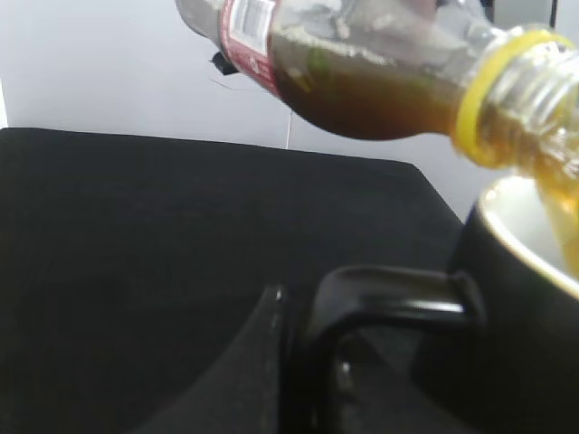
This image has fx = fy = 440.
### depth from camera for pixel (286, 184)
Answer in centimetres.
56.6

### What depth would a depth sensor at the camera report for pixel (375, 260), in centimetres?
43.8

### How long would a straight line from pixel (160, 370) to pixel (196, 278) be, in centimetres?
9.8

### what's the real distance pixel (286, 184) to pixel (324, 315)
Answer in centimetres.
48.9

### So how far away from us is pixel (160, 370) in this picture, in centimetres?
28.8

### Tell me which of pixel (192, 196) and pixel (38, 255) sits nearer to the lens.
pixel (38, 255)

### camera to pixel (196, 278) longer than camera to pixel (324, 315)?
Yes.

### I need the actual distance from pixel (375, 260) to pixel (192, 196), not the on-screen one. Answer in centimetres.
21.7

